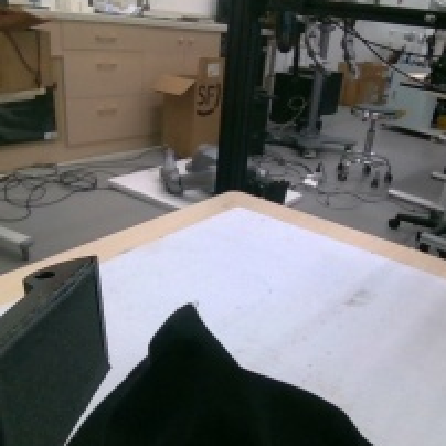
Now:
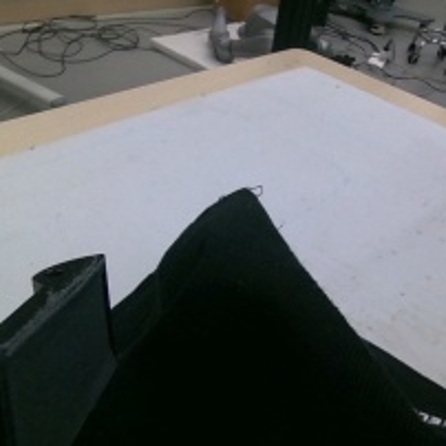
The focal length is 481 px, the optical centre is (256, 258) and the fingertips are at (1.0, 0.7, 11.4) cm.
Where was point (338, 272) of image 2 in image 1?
[264, 355]
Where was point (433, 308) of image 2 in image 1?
[332, 372]
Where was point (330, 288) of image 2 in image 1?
[258, 365]
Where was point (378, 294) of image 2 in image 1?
[293, 367]
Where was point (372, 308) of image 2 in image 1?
[288, 376]
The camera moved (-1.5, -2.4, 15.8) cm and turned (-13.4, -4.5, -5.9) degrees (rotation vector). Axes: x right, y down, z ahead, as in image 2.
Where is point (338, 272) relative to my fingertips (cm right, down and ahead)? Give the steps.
Same point in image 1: (264, 355)
Lens distortion: small
With the camera's turn undone = (264, 355) rotated by (13.4, 4.5, 5.9) degrees = (297, 244)
Parallax in x = 297 - 338 = -41 px
Pixels from centre = 297 - 256 = 41 px
Depth = (focal length * move right - pixels from centre * move ahead) / parallax = (481 * (-1.5) - 41 * 15.8) / (-41) = (-721.5 - 647.8) / (-41) = -1369.3 / (-41) = 33.4 cm
Right of the camera = (x - centre x) * depth / focal length = (338 - 256) * 33.4 / 481 = 5.7 cm
Down from the camera = (y - centre y) * depth / focal length = (272 - 258) * 33.4 / 481 = 1.0 cm
From the fingertips = (right, down, depth) - fingertips = (5.7, 1.0, 33.4) - (1.0, 0.7, 11.4) = (4.7, 0.3, 22.0) cm
Between the fingers? no
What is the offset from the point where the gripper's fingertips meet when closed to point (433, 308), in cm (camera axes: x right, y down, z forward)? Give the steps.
Same point in image 1: (332, 372)
Lens distortion: small
With the camera's turn undone = (332, 372) rotated by (13.4, 4.5, 5.9) degrees = (362, 267)
Parallax in x = 362 - 433 = -71 px
Pixels from centre = 362 - 256 = 106 px
Depth = (focal length * move right - pixels from centre * move ahead) / parallax = (481 * (-1.5) - 106 * 15.8) / (-71) = (-721.5 - 1674.8) / (-71) = -2396.3 / (-71) = 33.8 cm
Right of the camera = (x - centre x) * depth / focal length = (433 - 256) * 33.8 / 481 = 12.4 cm
Down from the camera = (y - centre y) * depth / focal length = (308 - 258) * 33.8 / 481 = 3.5 cm
From the fingertips = (right, down, depth) - fingertips = (12.4, 3.5, 33.8) - (1.0, 0.7, 11.4) = (11.4, 2.8, 22.4) cm
Between the fingers? no
